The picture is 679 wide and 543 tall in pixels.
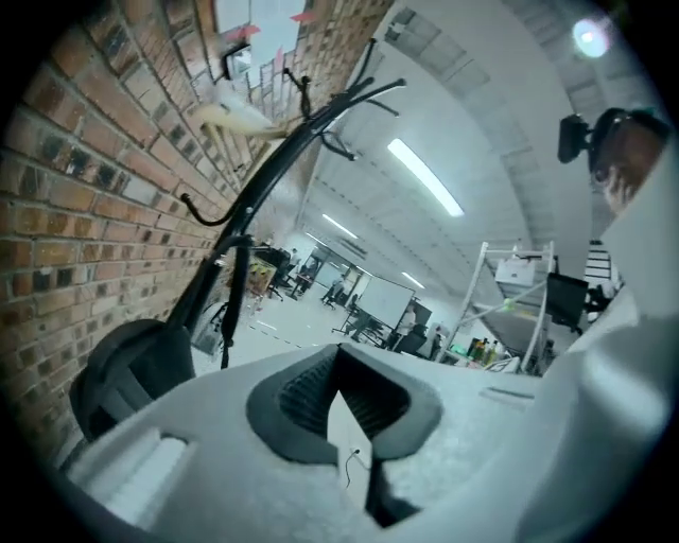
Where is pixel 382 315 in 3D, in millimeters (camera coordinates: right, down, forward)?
(874, 923, 3126)

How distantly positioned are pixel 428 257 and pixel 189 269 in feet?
14.874

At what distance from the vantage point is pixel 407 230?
11.184ft

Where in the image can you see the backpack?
(127, 370)

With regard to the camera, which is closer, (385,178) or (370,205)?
(385,178)

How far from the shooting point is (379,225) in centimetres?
393.5

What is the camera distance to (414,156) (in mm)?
1268

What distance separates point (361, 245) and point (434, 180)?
113.92 inches

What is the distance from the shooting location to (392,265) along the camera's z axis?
438.7cm

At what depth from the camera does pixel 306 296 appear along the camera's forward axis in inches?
157.25

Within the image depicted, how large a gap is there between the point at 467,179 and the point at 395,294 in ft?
7.736

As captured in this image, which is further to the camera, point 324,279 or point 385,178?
point 324,279

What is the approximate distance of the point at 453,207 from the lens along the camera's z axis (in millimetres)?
1535

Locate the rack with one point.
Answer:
(265, 181)

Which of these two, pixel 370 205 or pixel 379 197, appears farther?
pixel 370 205

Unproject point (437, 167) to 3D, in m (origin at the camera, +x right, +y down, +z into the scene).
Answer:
(1.229, -1.294, 1.618)

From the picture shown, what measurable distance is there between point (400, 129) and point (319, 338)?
3374 mm

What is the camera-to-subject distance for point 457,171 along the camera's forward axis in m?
1.485

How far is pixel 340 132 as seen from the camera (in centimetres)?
187.2
